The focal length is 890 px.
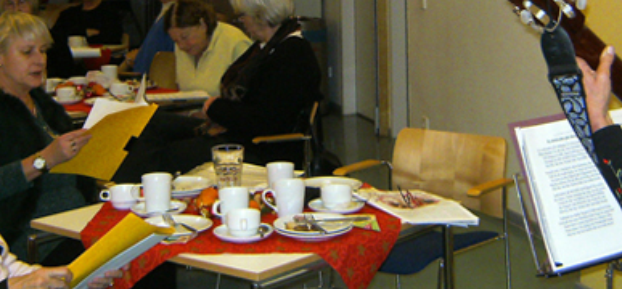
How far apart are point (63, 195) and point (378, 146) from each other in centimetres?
422

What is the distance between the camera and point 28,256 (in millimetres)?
2557

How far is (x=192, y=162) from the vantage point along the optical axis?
425 centimetres

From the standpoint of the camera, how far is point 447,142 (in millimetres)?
3285

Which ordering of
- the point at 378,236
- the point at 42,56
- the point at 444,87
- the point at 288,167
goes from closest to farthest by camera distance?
the point at 378,236
the point at 288,167
the point at 42,56
the point at 444,87

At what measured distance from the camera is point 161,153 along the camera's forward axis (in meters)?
4.32

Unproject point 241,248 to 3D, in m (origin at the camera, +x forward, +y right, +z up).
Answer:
(2.16, -0.17, -0.25)

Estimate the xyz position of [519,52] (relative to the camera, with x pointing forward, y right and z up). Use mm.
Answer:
(4550, 1078, 477)

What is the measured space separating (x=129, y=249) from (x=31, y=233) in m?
1.06

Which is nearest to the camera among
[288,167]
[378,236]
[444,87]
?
[378,236]

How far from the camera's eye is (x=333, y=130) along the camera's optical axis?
7.75 meters

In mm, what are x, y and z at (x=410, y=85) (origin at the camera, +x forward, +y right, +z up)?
(6531, 734, 432)

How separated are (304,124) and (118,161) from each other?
1523mm

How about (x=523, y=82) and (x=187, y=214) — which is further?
(x=523, y=82)

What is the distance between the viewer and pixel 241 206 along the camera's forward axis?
7.72ft

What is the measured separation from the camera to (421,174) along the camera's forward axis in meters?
3.35

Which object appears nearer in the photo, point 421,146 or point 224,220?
point 224,220

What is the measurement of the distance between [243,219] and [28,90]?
132 centimetres

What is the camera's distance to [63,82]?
4.85m

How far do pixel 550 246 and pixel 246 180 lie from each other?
3.74 ft

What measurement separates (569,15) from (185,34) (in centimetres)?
332

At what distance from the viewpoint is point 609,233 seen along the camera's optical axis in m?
2.10

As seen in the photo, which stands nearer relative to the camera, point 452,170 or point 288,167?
point 288,167
